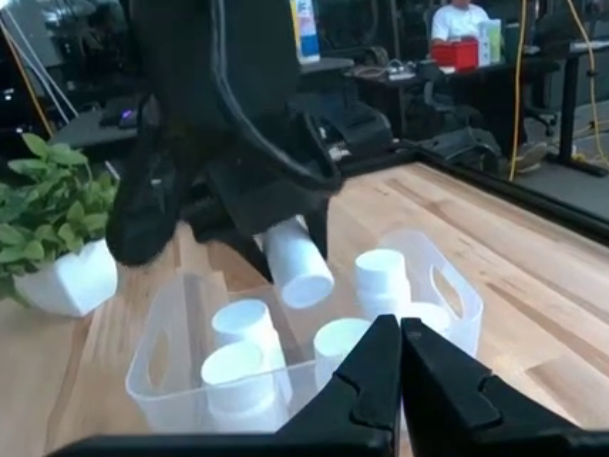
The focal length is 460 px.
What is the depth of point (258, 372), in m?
0.243
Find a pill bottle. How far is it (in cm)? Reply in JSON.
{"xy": [298, 265], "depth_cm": 31.5}
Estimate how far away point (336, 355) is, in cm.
24.4
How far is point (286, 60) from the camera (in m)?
0.194
